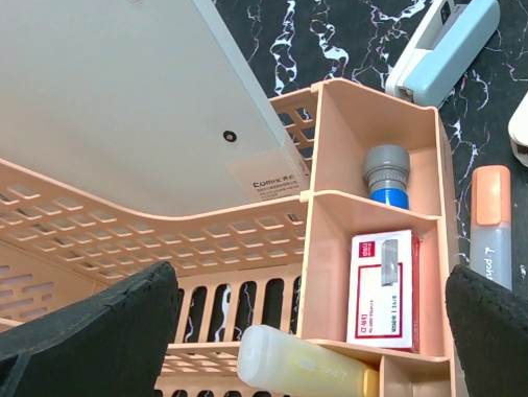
1. From fingertips to the peach desk organiser at pixel (7, 244), what's the distance? Tell me briefly.
roughly 283 mm
